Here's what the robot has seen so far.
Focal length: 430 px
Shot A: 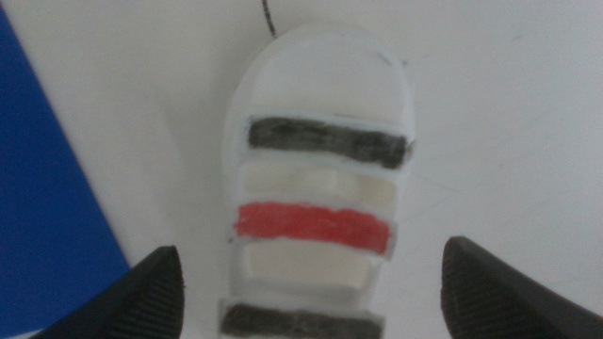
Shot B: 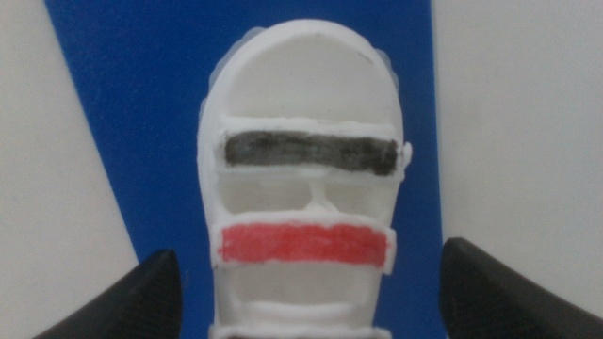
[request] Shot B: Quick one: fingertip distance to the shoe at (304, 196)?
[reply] About 1.3 inches
